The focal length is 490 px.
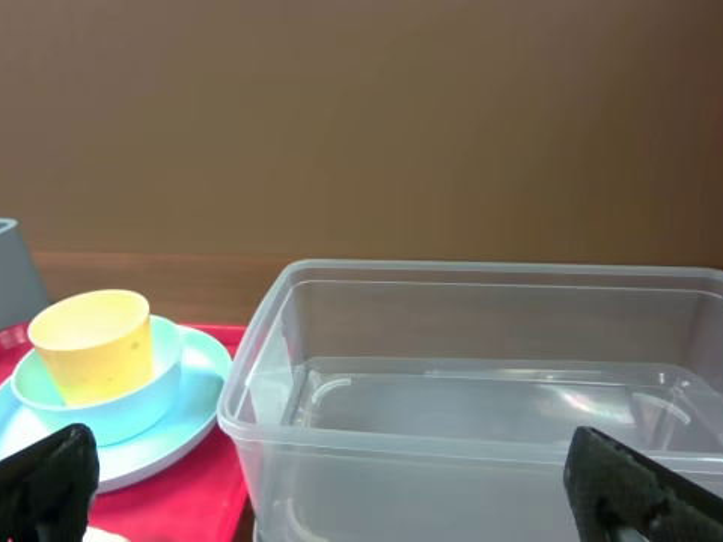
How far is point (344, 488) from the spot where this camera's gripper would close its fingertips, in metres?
0.155

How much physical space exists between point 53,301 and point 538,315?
1.664ft

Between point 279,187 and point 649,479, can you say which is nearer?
point 649,479

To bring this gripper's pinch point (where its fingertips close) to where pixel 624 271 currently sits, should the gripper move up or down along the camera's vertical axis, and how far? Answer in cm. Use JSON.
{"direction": "up", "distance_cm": 3.4}

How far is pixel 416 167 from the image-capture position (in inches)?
22.51

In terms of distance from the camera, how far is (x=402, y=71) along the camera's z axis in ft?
1.727

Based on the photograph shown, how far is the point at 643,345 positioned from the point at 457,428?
0.168 meters

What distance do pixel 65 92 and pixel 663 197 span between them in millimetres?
706

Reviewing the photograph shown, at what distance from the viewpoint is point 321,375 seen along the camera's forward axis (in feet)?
1.327

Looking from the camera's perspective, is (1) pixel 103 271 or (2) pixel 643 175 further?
(1) pixel 103 271

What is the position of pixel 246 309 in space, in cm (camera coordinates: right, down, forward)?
(-12.3, 4.1, 51.6)

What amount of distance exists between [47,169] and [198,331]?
1.217 feet

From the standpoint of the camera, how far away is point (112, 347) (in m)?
0.299

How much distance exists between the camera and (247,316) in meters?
0.499

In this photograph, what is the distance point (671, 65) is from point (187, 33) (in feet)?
1.660

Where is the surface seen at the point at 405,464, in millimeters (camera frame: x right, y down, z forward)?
(19, 85, 217)

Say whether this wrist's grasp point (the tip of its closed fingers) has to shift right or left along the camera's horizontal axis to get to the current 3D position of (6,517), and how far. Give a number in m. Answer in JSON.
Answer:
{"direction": "left", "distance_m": 0.045}

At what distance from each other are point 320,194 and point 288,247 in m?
0.084

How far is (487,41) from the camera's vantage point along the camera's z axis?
0.508m

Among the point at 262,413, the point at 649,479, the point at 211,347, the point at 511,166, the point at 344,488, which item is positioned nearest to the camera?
the point at 649,479

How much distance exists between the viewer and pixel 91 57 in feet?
1.784

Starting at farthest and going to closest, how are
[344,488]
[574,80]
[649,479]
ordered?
1. [574,80]
2. [344,488]
3. [649,479]

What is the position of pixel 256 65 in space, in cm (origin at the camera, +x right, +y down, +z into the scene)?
(-11.7, -22.9, 53.5)

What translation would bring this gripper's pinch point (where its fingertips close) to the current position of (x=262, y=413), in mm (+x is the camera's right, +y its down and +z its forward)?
(-51, 47, 183)

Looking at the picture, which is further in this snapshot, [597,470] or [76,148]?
[76,148]

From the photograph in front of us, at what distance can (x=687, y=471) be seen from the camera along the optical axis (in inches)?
8.06

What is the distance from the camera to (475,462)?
0.212 meters
